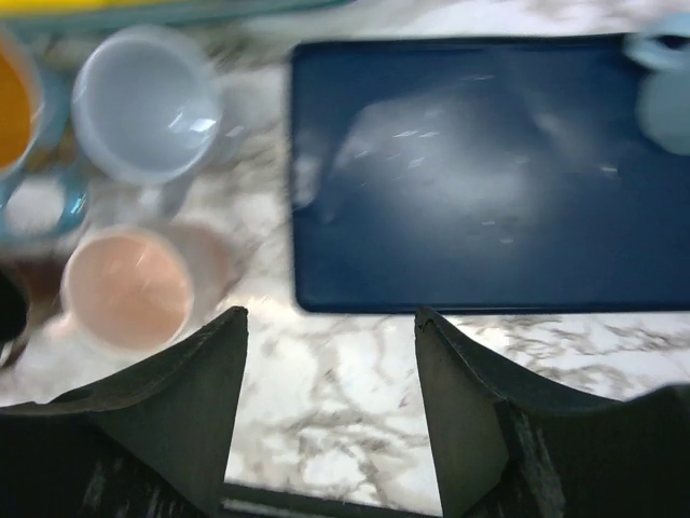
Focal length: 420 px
For a person standing where the camera is and facing the same way, which hand, left or right, is nearer to the mug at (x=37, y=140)? Return JSON.
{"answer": "left"}
Should a stitched panorama frame go on the left or right edge to reveal more space on the mug's side of the gripper? Return JSON.
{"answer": "left"}
